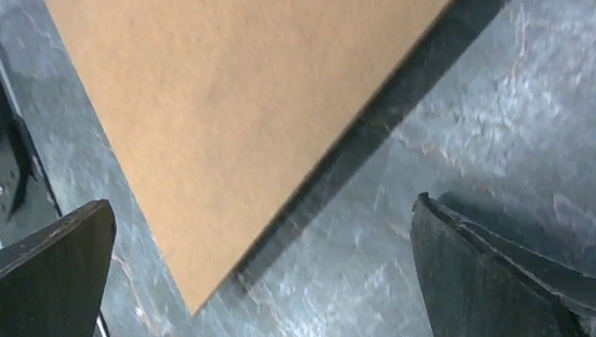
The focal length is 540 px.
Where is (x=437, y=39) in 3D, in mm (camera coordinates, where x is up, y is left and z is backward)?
(35, -37, -147)

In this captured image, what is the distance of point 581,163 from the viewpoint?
12.4 centimetres

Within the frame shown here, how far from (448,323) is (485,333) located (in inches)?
0.79

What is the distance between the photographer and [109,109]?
25.8cm

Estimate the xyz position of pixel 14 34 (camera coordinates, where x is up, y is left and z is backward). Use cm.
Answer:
(10.2, 21.5, -39.4)

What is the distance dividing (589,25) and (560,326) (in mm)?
74

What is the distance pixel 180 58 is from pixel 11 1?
26.2 cm

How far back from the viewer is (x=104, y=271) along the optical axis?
5.40 inches

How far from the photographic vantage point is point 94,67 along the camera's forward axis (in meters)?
0.266

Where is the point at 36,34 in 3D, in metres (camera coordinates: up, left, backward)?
(0.092, 0.180, -0.360)

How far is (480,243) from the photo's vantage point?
10.8 centimetres

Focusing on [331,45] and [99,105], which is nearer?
[331,45]

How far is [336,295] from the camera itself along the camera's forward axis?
182mm

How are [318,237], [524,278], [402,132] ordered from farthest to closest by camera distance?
[318,237]
[402,132]
[524,278]

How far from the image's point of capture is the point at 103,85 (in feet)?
0.854

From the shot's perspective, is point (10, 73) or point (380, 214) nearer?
point (380, 214)

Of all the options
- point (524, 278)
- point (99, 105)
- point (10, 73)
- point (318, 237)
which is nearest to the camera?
point (524, 278)

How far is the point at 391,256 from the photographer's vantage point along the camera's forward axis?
6.47 inches

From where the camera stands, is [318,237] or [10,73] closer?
[318,237]

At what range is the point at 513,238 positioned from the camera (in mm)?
137

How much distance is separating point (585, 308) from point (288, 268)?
0.427ft

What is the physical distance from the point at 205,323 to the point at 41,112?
0.709 ft

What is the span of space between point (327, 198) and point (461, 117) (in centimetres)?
5.4
